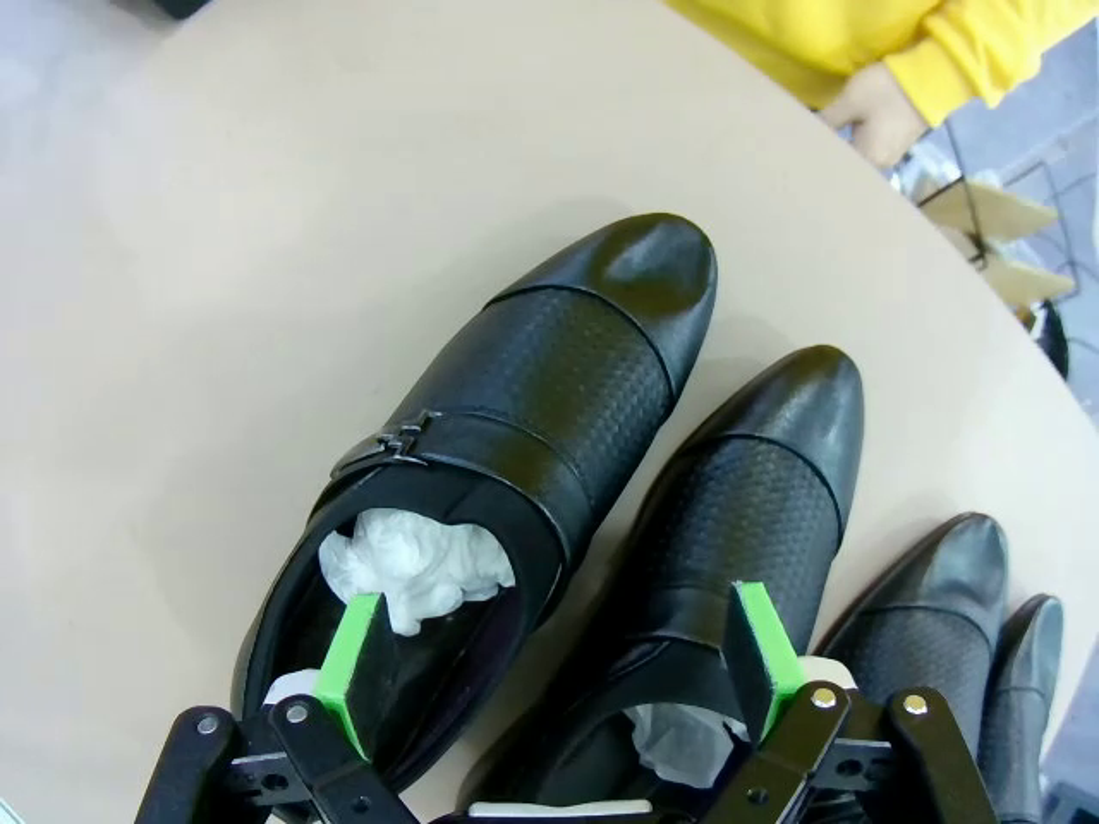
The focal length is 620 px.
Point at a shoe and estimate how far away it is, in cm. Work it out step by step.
Location: (533, 419)
Edges: (389, 423), (588, 542)
Size in the image = √((588 - 389)² + (542 - 423)²) = 232 px
Physical size ≈ 7.4 cm
Distance from the camera = focal length × physical size / size in the image = 620 × 7.4 / 232 = 19.8 cm
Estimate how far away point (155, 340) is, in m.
0.243
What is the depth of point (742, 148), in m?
0.303
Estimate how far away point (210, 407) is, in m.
0.244
